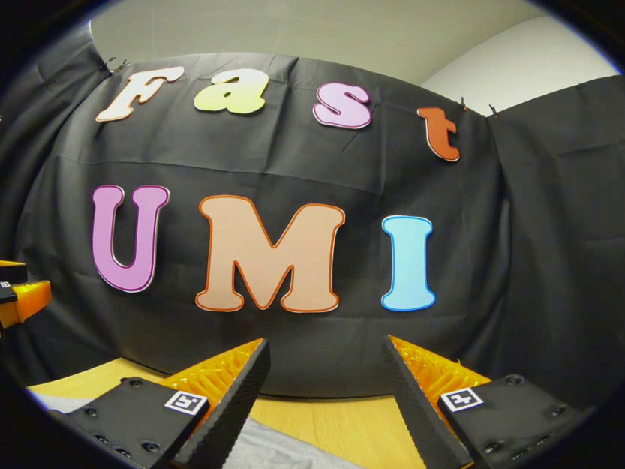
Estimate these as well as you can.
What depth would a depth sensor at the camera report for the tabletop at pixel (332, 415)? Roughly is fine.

around 492 mm

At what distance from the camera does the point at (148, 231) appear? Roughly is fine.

around 500 mm

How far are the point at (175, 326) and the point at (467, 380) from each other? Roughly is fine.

around 669 mm

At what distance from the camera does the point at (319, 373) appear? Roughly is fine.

around 580 mm

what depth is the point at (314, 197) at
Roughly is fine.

around 648 mm

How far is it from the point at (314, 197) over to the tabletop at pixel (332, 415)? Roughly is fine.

around 706 mm

